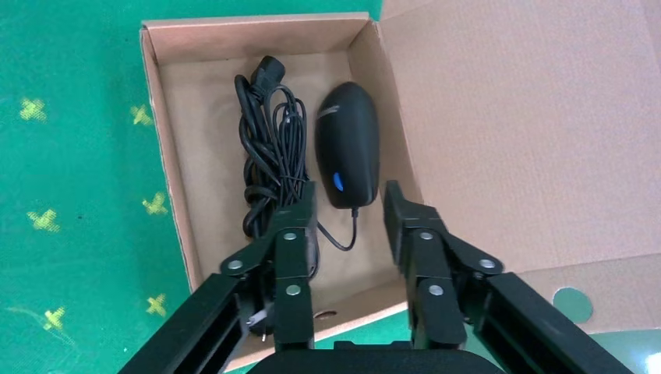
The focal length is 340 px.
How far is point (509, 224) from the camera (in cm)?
24.6
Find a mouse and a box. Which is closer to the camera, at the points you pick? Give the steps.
Mouse: at (348, 121), depth ≈ 26.6 cm
Box: at (513, 86), depth ≈ 23.8 cm
Compare the depths: 23.8 < 26.6
Closer: box
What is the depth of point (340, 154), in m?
0.269
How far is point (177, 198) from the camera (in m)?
0.229
